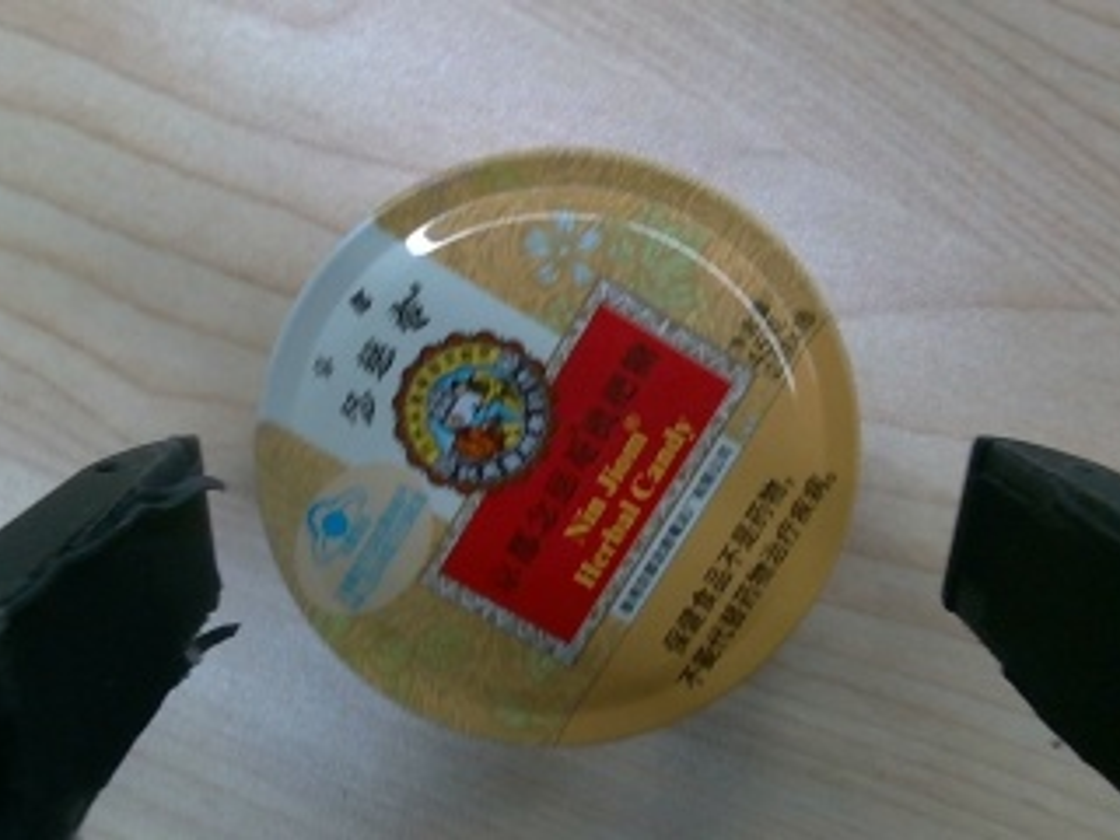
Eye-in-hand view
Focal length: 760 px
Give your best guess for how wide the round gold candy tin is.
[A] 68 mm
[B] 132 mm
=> [A] 68 mm
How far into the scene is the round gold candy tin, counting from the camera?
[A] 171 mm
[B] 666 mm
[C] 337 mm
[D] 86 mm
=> [D] 86 mm
